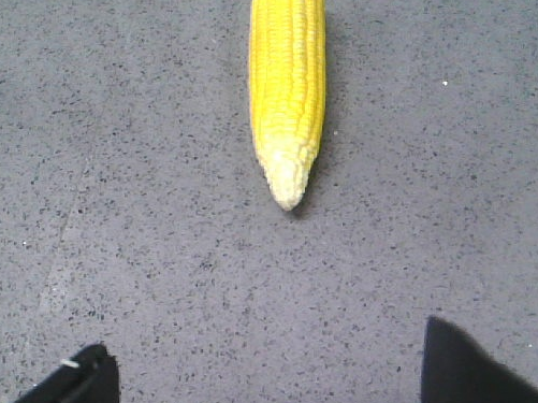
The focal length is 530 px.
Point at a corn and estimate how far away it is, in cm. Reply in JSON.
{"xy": [287, 15], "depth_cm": 33.0}
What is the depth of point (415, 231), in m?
0.30
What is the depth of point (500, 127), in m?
0.34
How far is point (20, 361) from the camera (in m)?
0.26
